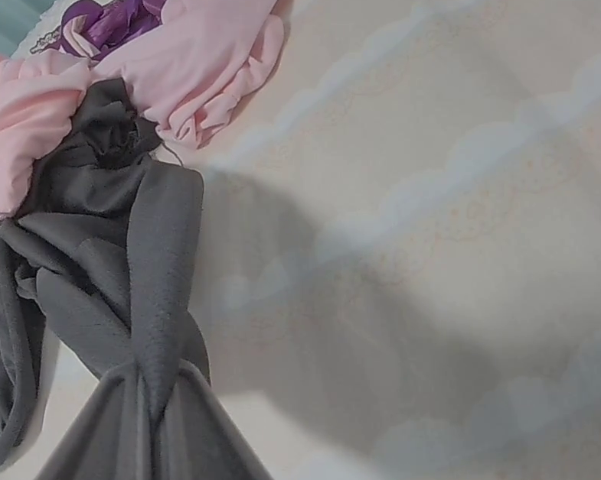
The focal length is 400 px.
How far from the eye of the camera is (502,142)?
5.61 inches

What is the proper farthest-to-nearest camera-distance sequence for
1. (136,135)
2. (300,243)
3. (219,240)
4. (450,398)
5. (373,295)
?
(136,135) → (219,240) → (300,243) → (373,295) → (450,398)

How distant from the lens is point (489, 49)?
0.511 ft

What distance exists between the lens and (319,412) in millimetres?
139

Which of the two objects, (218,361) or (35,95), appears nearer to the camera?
(218,361)

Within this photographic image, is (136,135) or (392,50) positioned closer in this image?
(392,50)

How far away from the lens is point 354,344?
144 millimetres

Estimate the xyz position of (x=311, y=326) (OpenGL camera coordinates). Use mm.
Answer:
(5, -32, -153)

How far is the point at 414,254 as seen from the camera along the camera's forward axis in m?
0.146

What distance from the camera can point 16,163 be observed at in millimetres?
197

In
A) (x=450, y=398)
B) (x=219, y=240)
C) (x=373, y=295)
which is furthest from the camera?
(x=219, y=240)

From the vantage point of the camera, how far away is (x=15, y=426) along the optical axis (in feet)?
0.622

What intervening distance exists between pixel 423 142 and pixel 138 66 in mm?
184

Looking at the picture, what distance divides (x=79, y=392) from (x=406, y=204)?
0.622ft

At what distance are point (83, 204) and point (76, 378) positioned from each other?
0.103 meters

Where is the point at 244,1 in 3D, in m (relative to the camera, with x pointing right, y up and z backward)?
(-0.026, 0.147, -0.222)

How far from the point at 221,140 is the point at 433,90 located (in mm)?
115

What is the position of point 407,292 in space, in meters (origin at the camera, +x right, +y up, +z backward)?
(0.036, -0.018, -0.142)

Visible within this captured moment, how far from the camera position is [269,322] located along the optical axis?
0.162 metres

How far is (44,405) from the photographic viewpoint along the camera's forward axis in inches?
7.94

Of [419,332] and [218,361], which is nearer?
[419,332]

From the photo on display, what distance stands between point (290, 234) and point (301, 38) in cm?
12.0

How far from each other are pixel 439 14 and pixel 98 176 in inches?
7.93
